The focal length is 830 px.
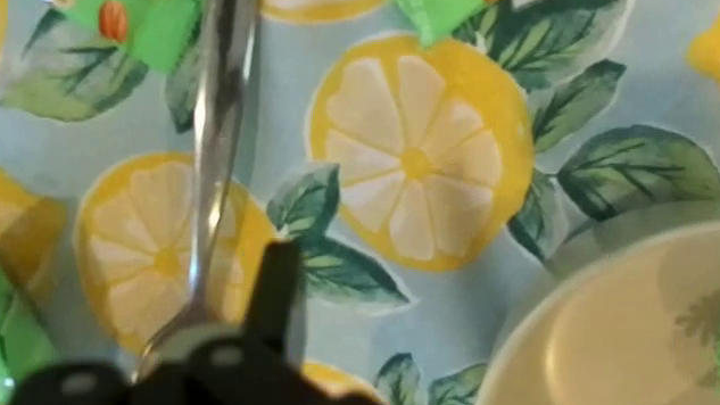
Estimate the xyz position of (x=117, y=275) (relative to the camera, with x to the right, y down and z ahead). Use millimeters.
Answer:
(-87, 26, 301)

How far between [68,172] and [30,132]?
18 mm

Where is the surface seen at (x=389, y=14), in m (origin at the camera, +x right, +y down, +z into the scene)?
(0.009, -0.059, 0.261)

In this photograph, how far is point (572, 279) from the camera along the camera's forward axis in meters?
0.268

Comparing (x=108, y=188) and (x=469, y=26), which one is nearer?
(x=469, y=26)

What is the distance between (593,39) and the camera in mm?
260

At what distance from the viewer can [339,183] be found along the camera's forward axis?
0.930 ft

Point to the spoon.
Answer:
[226,49]

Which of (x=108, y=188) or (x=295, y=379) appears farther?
(x=108, y=188)

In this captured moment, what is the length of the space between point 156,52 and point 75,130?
0.131 feet

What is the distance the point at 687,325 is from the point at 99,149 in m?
0.209

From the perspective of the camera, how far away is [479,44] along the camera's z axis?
0.264 metres

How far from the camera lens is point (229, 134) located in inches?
10.93

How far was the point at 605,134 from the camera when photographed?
27.1cm

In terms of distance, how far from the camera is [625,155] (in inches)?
10.75

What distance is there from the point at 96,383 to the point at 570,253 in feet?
0.672

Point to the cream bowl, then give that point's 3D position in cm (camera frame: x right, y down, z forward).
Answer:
(587, 368), at (7.9, 5.8, 29.2)

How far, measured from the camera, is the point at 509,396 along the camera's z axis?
0.283 meters
